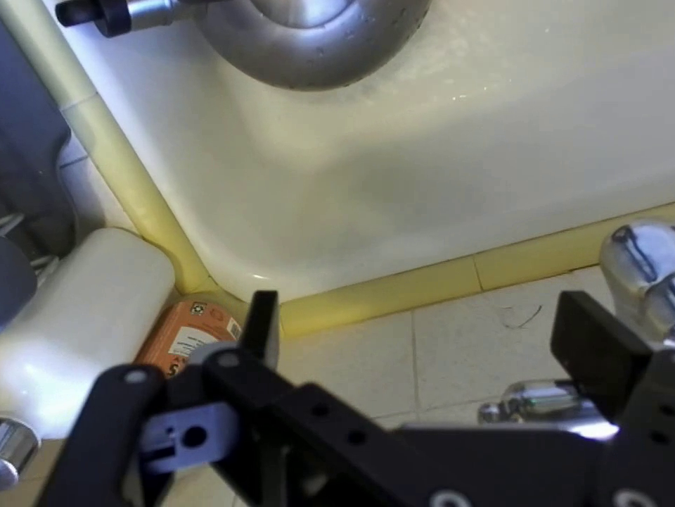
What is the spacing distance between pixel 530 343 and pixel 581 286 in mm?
54

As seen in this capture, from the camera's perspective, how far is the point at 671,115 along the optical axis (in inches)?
14.45

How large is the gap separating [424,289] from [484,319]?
1.97 inches

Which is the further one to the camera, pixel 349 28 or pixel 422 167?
pixel 422 167

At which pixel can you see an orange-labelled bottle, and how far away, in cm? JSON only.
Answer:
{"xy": [190, 334], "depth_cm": 33.8}

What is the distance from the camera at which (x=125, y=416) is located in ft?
0.306

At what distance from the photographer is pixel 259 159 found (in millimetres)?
471

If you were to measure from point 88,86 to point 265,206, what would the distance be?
0.170 m

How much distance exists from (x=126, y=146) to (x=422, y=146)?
24.9cm

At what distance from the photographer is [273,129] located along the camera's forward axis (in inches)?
18.93

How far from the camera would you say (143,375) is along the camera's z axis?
10.5 centimetres

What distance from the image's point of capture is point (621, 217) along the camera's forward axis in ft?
1.132

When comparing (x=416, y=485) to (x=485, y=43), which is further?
(x=485, y=43)

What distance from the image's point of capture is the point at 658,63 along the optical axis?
0.414m

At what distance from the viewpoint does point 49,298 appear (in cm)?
28.1

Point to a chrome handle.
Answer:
(547,405)

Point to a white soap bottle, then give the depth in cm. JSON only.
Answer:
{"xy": [75, 323], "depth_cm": 27.7}

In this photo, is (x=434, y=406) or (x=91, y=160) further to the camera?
(x=91, y=160)

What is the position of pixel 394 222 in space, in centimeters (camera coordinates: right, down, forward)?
(4.4, -2.4, 40.1)

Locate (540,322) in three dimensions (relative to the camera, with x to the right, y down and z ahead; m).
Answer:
(0.124, 0.043, 0.322)
